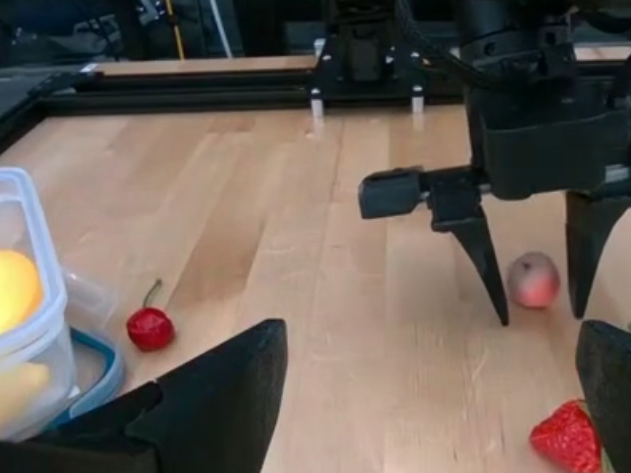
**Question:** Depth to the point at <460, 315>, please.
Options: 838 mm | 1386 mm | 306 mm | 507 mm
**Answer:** 306 mm

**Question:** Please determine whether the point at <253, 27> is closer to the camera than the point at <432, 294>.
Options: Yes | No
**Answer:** No

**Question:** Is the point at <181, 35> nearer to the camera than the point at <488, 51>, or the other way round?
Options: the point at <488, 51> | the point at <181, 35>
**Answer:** the point at <488, 51>

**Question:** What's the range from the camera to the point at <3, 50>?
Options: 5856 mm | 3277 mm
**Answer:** 3277 mm

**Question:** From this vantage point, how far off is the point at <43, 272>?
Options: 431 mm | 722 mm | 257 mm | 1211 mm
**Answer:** 257 mm

